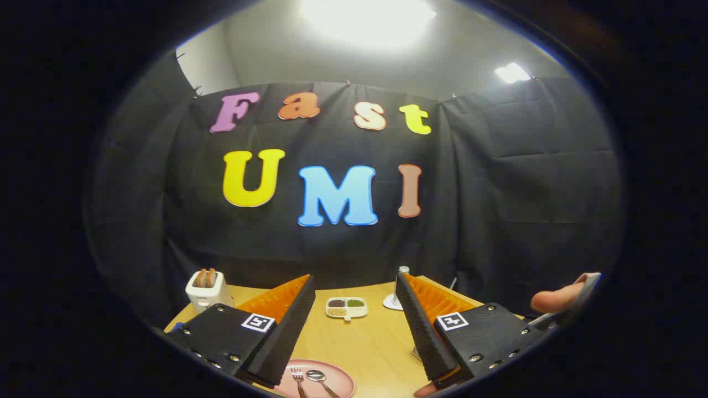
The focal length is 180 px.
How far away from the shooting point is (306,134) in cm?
73.1

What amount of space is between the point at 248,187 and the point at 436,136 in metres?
1.03

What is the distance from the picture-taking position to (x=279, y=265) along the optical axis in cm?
70.7

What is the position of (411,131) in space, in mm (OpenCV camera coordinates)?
(282, -464, 880)

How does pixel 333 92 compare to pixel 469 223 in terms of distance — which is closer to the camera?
pixel 333 92

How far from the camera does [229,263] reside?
2.091 feet

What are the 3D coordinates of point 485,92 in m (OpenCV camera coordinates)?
(0.729, -0.752, 0.635)

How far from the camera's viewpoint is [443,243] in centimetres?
93.9

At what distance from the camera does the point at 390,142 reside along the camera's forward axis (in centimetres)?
84.6

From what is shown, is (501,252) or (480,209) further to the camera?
(480,209)

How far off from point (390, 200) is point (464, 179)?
18.21 inches

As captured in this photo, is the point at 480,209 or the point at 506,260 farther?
the point at 480,209

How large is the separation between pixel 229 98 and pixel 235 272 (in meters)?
1.01

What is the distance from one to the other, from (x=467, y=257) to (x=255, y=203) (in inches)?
44.37

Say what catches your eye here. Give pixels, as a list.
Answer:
- plate (343,381)

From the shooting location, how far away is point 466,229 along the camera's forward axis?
0.89m

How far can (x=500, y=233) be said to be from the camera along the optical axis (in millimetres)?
699

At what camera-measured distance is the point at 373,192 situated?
2.701 ft
